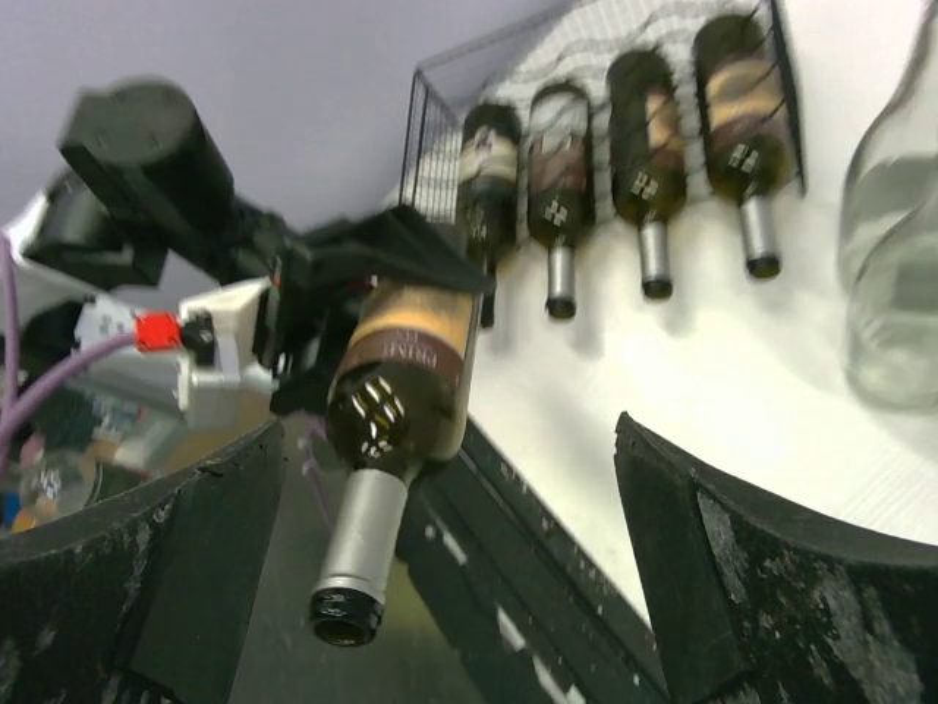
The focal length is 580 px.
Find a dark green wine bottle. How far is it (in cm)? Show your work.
Pixel: (562, 201)
Opposite edges: (528, 200), (594, 200)
Size in the image = 594 − 528 = 66 px
True size ≈ 6.8 cm
Depth = focal length × true size / size in the image = 580 × 6.8 / 66 = 59.8 cm
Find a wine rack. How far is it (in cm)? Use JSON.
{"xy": [572, 43], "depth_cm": 77.7}
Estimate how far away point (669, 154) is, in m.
0.55
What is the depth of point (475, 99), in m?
0.87
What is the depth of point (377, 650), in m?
0.59
